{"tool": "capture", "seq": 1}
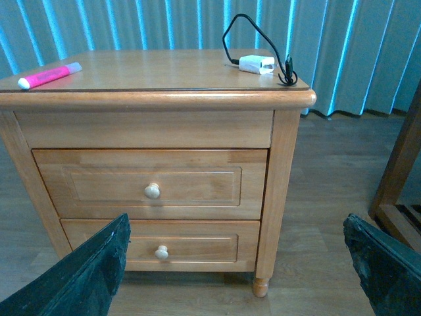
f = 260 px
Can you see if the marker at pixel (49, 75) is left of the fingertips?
yep
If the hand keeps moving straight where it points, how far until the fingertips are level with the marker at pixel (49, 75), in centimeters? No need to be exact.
33cm in the pointing direction.
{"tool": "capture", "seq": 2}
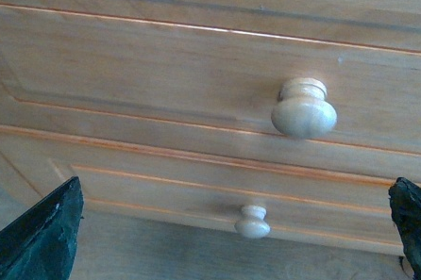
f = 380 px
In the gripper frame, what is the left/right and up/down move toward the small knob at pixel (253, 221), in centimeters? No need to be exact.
3cm to the right and 14cm down should do it.
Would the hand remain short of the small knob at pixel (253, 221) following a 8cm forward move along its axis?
yep
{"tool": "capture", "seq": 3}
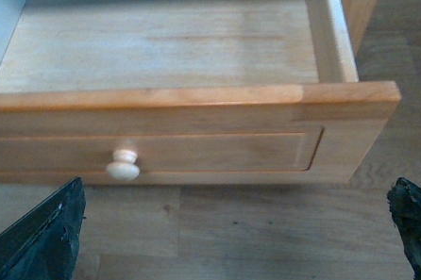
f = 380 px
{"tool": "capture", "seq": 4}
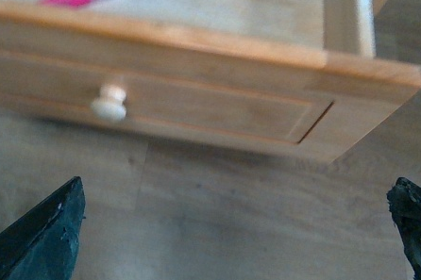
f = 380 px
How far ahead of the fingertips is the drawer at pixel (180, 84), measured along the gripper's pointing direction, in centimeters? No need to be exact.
14cm ahead.
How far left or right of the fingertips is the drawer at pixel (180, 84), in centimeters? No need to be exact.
Around 2cm to the left.
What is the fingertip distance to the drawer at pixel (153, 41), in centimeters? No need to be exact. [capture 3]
The gap is 32cm.
